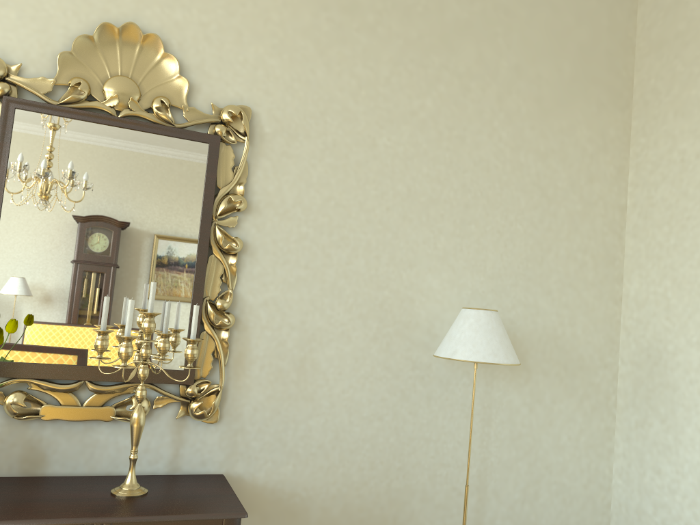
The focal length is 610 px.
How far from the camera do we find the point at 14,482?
217 cm

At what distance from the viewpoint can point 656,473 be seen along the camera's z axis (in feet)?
10.1

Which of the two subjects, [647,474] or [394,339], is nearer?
[394,339]

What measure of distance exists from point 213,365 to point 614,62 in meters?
2.77

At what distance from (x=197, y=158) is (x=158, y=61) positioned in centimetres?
43

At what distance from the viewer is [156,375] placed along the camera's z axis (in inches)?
95.8

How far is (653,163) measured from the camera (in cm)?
332

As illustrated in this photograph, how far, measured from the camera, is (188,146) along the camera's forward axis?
2524mm

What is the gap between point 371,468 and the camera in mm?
2817

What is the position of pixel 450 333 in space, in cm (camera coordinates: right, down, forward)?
(44, 31, 265)

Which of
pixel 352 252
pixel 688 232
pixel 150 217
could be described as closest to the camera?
pixel 150 217

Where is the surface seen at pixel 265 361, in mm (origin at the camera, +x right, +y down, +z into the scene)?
(-370, 436, 2656)

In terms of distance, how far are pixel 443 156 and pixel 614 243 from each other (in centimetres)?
117

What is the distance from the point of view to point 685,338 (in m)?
3.01

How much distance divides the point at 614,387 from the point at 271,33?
259 centimetres

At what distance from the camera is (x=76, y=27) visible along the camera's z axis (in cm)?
243

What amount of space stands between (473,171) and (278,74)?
3.57 feet

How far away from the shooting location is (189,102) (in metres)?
2.58

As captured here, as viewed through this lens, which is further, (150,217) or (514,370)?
(514,370)

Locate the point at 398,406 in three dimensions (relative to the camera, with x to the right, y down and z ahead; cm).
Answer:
(23, 68, 288)

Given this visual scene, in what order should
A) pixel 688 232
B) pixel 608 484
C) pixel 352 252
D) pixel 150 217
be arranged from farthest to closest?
pixel 608 484, pixel 688 232, pixel 352 252, pixel 150 217

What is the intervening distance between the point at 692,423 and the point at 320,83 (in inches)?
94.9

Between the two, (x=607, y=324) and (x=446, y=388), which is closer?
(x=446, y=388)
